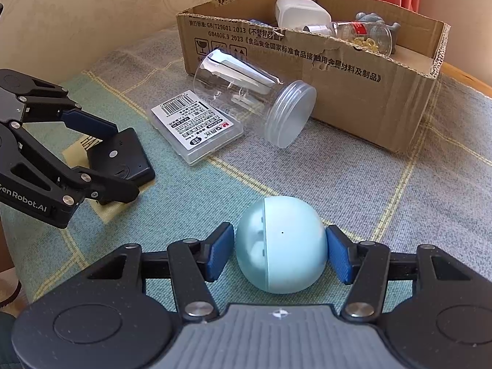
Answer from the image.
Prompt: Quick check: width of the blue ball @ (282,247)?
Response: 4.5 centimetres.

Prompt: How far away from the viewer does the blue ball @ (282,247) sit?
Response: 11.9 centimetres.

